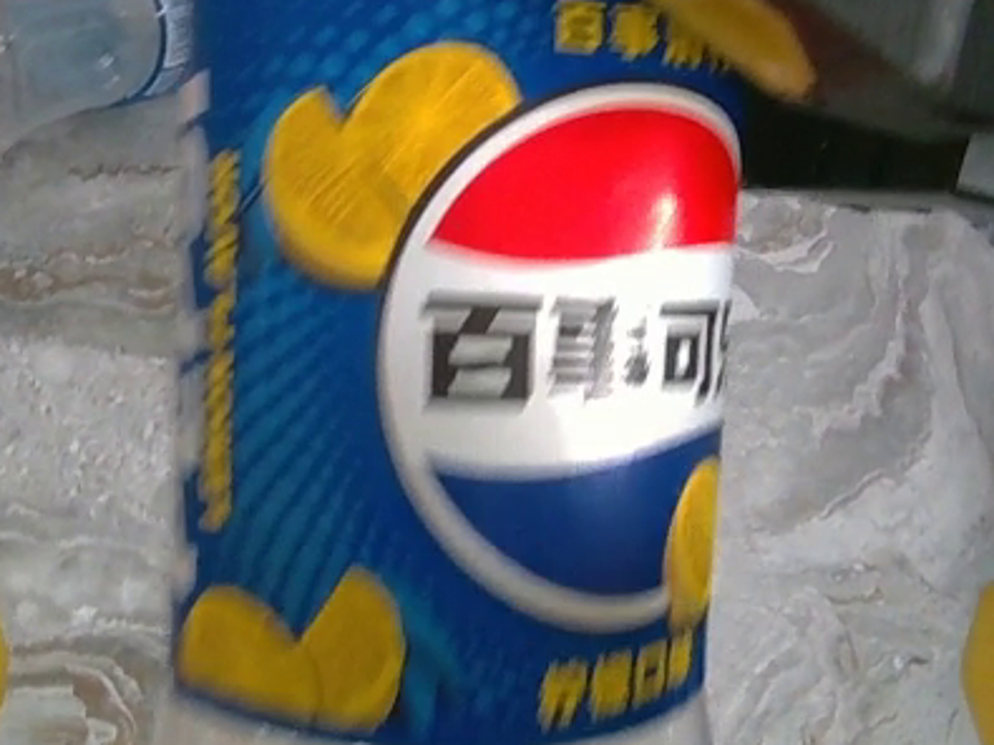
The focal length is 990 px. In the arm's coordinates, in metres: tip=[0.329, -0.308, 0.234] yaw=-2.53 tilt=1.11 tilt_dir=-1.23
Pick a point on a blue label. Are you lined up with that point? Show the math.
Blue label: pixel (456, 416)
Where the gripper would land, going straight down: (481, 637)
Offset right in the picture: about -0.008 m
Offset up in the picture: about 0.017 m
Picture right, in the arm's axes = (cos(yaw), sin(yaw)) = (cos(-2.53), sin(-2.53)) = (-0.819, -0.574)
Picture up, in the arm's axes = (-sin(yaw), cos(yaw)) = (0.574, -0.819)
Move = offset right * picture right + offset up * picture up = -0.008 * (-0.819, -0.574) + 0.017 * (0.574, -0.819) = (0.016, -0.009) m
Target = tip + move = (0.329, -0.308) + (0.016, -0.009) = (0.345, -0.317) m
Distance to move = sqrt(0.016^2 + (-0.009)^2) = 0.018 m
Lined up (within 0.02 m)? 0.018 < 0.02, so yes
